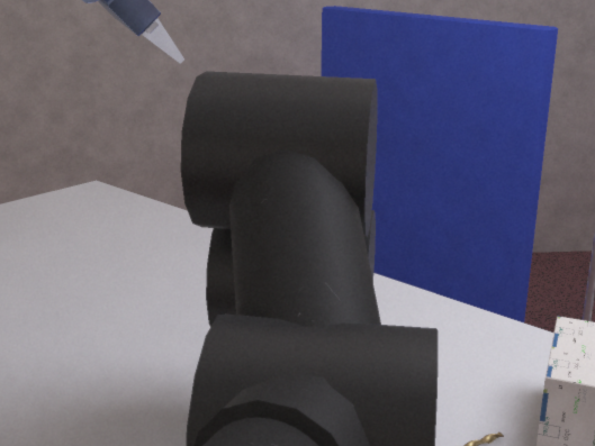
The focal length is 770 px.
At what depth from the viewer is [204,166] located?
496 mm

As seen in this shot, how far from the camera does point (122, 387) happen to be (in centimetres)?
73.3

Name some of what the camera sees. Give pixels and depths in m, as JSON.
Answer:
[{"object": "box", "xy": [588, 397], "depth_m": 0.587}]

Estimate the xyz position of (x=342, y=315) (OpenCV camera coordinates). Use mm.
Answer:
(24, 50, 415)

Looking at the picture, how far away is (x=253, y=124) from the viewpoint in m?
0.49

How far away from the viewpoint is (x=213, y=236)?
58.3 centimetres

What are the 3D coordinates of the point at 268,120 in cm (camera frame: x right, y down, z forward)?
(-1.8, -6.5, 49.1)

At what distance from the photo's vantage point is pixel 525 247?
162.5cm

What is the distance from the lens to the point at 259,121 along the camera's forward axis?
1.614 feet

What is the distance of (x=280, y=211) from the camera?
1.504ft

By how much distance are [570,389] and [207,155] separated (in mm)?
334

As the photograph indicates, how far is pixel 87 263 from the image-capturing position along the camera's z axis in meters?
1.01

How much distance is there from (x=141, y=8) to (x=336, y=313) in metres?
0.54

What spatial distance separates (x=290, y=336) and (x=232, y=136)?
15.1cm
